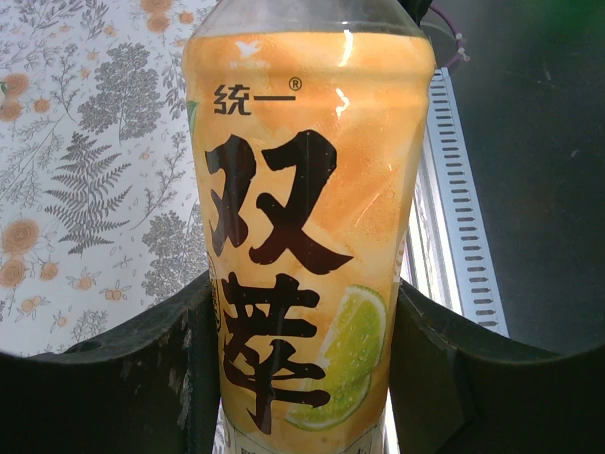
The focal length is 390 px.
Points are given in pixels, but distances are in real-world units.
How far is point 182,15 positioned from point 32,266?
1.240ft

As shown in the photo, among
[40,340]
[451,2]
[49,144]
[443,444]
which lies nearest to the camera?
[443,444]

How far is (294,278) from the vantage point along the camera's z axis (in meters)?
0.088

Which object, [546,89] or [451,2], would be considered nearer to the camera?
[546,89]

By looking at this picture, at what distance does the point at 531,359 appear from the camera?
0.063 meters

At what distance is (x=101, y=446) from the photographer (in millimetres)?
61

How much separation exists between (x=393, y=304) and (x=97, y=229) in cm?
40.7

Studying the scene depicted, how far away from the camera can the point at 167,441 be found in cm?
8.1

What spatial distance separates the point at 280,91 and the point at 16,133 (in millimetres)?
534

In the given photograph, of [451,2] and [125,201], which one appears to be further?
[451,2]

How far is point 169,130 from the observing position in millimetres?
469

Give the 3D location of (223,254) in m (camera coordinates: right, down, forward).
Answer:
(-0.019, 0.007, 0.094)

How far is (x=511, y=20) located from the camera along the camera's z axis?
524 millimetres

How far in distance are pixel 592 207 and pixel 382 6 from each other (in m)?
0.456

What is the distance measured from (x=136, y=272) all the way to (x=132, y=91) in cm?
23.8

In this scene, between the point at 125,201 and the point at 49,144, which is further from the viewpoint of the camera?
the point at 49,144

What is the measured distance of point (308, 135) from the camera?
3.06 inches

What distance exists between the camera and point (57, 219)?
43.0cm

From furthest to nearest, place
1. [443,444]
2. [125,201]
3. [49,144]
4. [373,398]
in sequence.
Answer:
[49,144] → [125,201] → [373,398] → [443,444]

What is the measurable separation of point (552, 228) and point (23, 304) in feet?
1.836

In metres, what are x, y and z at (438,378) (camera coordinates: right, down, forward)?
(0.026, 0.029, 0.075)

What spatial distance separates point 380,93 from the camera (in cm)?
7.9

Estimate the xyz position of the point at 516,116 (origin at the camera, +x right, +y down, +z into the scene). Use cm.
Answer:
(25.7, -13.3, 46.8)
